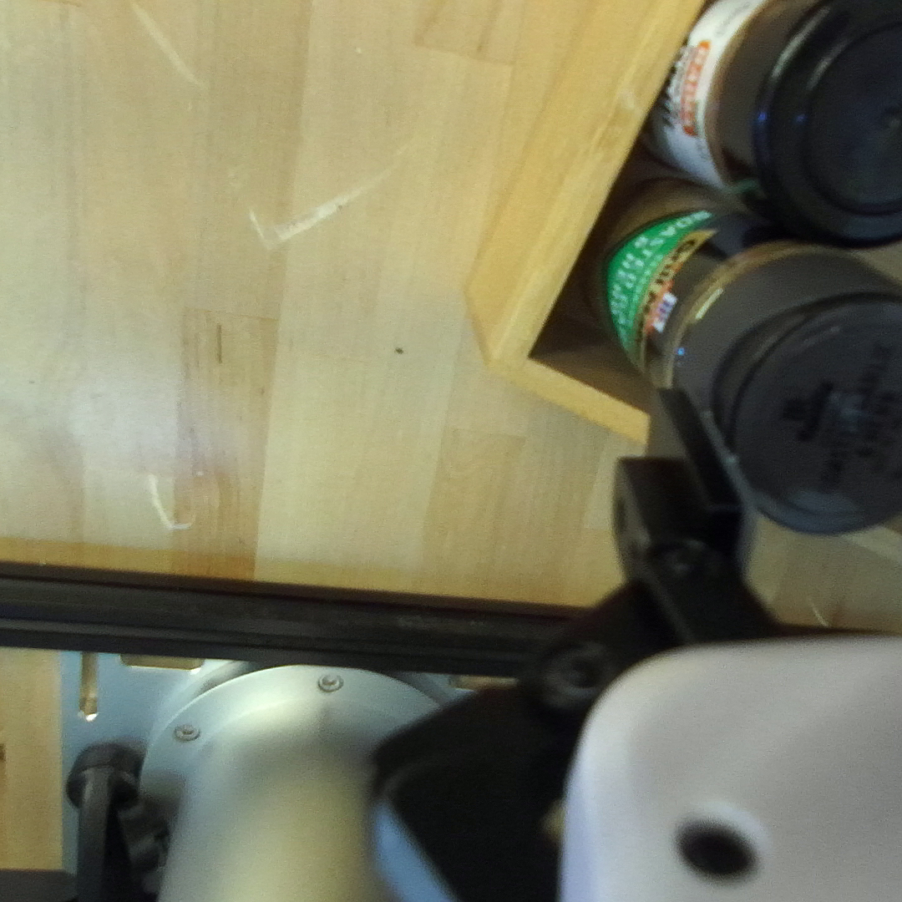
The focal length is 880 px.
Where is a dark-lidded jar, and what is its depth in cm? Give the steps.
Pixel: (820, 364)
Edge pixels: (702, 414), (872, 269)
Apparent size = √((872 − 702)² + (414 − 269)²) = 223 px
Real size ≈ 3.5 cm
Distance = focal length × real size / apparent size = 880 × 3.5 / 223 = 13.8 cm
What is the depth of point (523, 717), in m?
0.108
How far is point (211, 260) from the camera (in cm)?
26.0
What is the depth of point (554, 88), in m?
0.245
